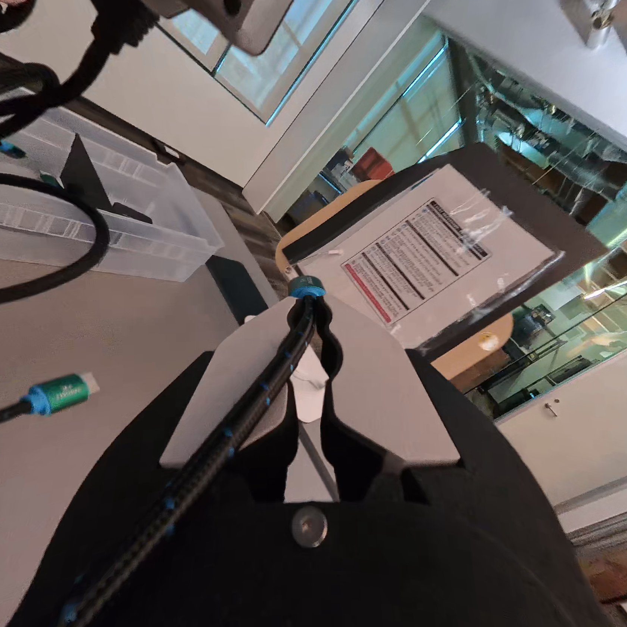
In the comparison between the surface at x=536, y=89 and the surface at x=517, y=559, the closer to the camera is the surface at x=517, y=559.
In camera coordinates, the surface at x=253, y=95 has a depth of 2.94 m.
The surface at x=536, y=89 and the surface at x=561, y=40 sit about 0.30 m from each other.
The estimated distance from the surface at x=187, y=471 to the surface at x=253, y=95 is 3.63 m.
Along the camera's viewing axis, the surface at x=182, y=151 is 2.91 m out.
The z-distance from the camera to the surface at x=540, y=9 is 2.30 m.
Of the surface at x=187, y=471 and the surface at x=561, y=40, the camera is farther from the surface at x=561, y=40.
